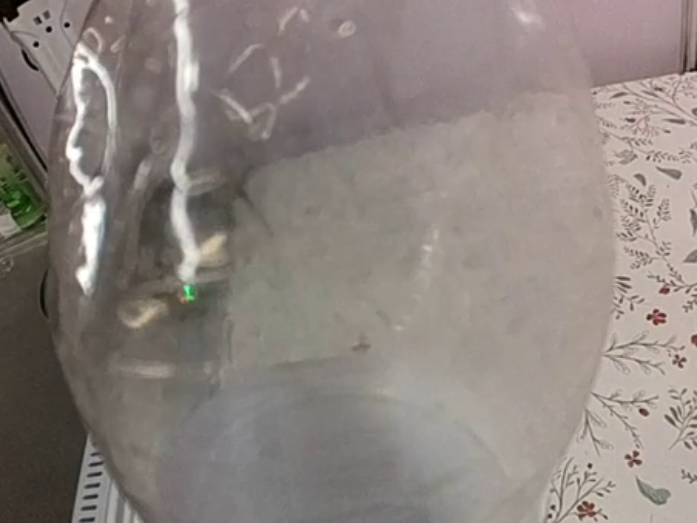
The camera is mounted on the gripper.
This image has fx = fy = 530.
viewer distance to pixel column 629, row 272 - 42.0 cm
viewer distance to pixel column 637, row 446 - 30.9 cm
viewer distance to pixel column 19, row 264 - 72.3 cm
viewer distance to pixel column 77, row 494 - 39.3 cm
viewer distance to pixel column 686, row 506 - 26.7 cm
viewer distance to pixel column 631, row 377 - 34.9 cm
